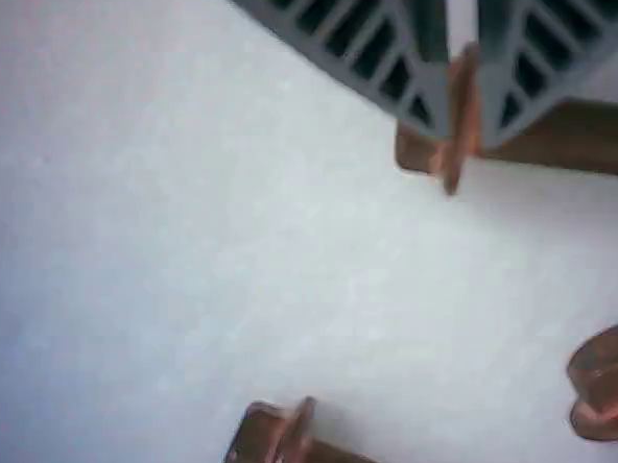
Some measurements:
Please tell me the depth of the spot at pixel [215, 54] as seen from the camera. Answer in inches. 6.3
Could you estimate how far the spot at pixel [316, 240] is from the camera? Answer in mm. 157
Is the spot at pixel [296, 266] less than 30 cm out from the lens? Yes
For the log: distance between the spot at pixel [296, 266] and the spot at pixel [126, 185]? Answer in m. 0.060
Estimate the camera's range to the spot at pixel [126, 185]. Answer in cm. 15.1
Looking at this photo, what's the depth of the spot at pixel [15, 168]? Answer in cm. 14.8
